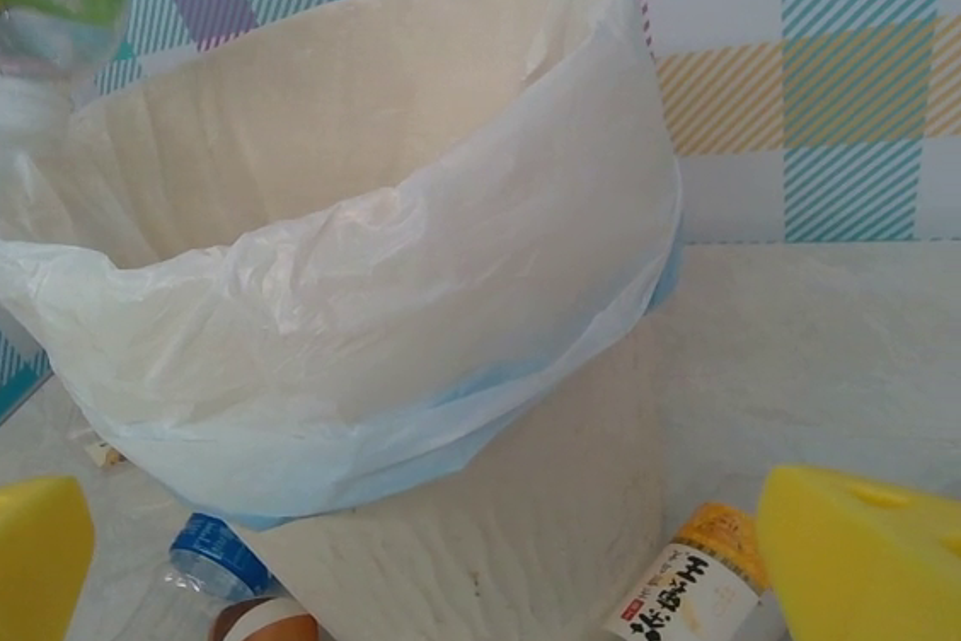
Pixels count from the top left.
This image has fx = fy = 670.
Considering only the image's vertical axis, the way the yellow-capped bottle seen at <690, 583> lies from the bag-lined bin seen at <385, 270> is down.
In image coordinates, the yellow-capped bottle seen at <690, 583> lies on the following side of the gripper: right.
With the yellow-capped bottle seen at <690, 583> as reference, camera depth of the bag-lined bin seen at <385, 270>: closer.
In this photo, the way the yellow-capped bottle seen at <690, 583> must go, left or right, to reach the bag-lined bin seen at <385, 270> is left.
